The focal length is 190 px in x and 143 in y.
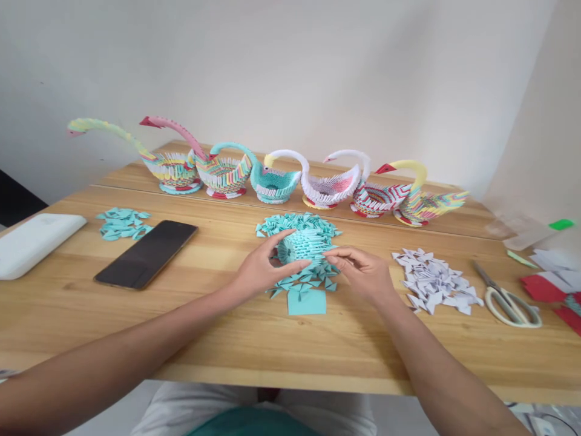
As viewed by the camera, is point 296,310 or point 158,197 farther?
point 158,197

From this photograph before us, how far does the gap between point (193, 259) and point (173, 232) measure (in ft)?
0.295

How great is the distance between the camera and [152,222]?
1.350 ft

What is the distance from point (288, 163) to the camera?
0.649 m

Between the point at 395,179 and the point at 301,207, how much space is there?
36.5 cm

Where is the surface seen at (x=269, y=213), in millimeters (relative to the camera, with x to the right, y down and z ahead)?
(-51, -17, 475)

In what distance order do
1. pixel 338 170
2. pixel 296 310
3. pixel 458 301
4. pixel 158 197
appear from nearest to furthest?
pixel 296 310 < pixel 458 301 < pixel 158 197 < pixel 338 170

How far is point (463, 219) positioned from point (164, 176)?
88.3 centimetres

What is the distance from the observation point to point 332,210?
0.529 meters

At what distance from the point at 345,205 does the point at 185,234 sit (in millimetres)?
417

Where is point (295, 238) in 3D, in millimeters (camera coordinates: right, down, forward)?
(7, 41, 282)

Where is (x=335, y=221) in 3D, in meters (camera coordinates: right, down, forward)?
(0.119, 0.012, 0.496)

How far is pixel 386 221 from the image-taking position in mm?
532

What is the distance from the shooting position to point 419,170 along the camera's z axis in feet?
1.372

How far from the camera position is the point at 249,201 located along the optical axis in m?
0.509

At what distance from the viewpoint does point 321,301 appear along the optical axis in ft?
1.051

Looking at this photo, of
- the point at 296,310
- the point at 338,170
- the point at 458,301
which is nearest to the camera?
the point at 296,310

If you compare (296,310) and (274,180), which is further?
(274,180)

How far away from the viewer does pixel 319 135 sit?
27.70 inches

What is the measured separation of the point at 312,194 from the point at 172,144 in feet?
1.894

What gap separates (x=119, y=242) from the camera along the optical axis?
0.357 meters

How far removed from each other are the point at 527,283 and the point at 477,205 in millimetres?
428

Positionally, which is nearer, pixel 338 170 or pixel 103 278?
pixel 103 278
